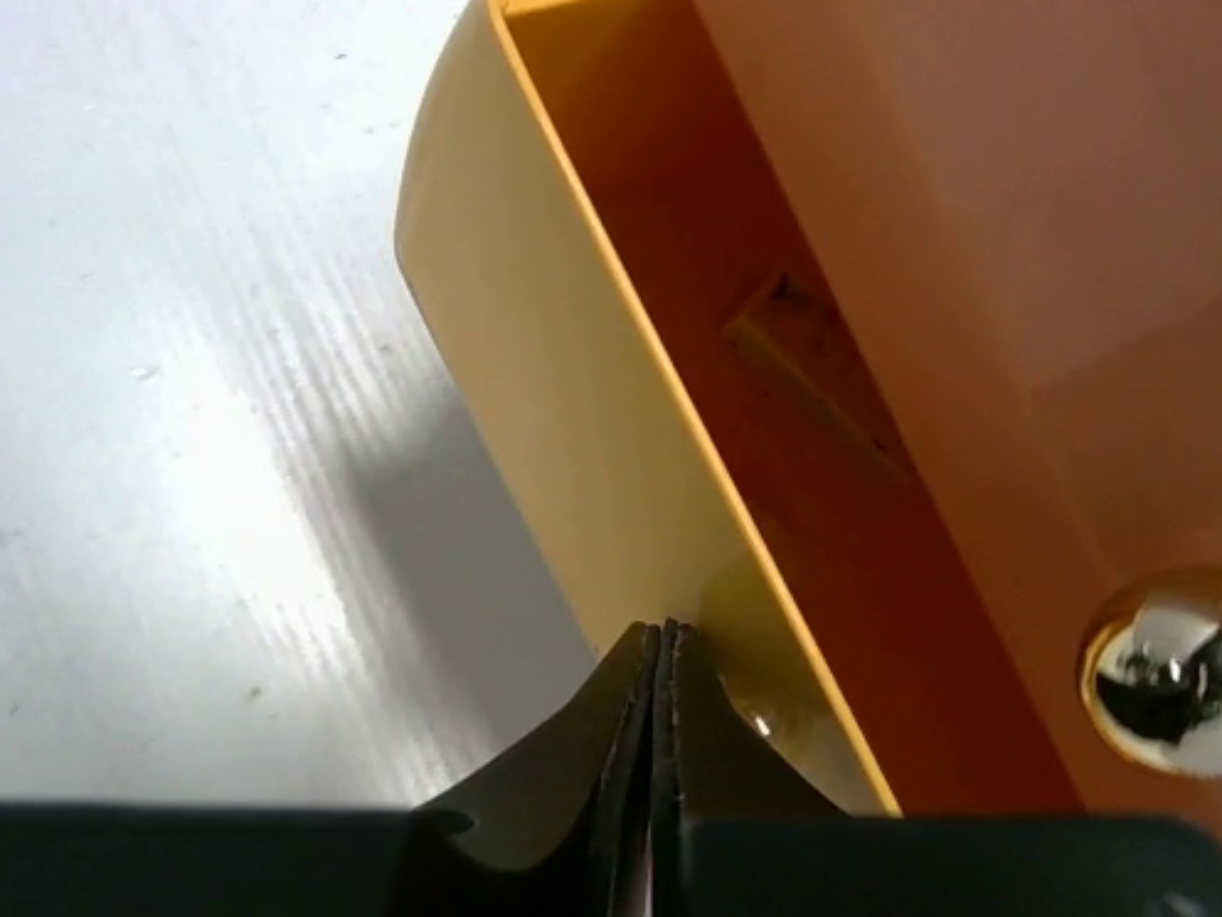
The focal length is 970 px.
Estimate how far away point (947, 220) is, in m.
0.113
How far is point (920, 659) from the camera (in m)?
0.185
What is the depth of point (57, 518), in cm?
24.0
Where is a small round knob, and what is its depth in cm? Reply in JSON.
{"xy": [1196, 659], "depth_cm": 9.8}
